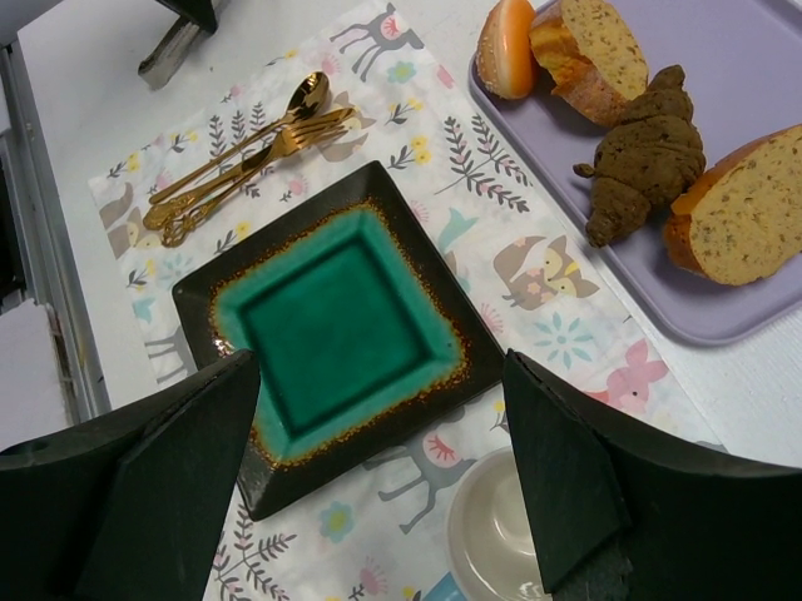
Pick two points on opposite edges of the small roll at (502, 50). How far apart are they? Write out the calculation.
Physical span: about 4.3 cm
Edges: (476, 50), (531, 50)
Apparent span = 531 - 476 = 55 px
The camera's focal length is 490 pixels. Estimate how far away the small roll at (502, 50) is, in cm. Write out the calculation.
Depth = focal length * physical span / apparent span = 490 * 4.3 / 55 = 38.3 cm
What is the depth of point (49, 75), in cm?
57.9
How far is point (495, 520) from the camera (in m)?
0.257
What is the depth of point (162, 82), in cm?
52.2
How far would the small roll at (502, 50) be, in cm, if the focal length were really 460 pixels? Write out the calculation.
Depth = focal length * physical span / apparent span = 460 * 4.3 / 55 = 36.0 cm
